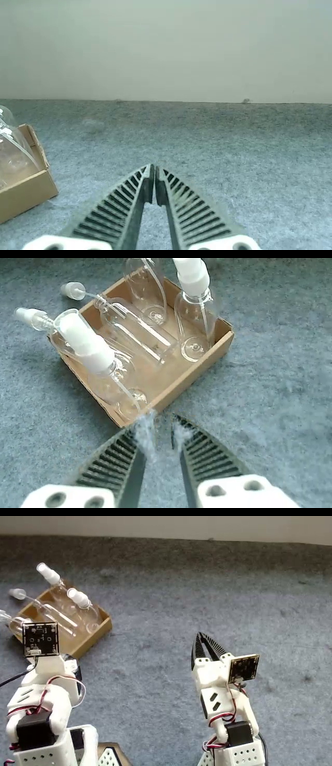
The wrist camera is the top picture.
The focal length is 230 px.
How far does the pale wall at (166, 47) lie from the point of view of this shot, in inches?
approx. 17.0 in
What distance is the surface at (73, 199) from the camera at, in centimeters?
approx. 28.6 cm
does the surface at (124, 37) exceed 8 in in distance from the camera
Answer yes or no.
yes
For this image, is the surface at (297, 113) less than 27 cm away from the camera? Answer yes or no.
no
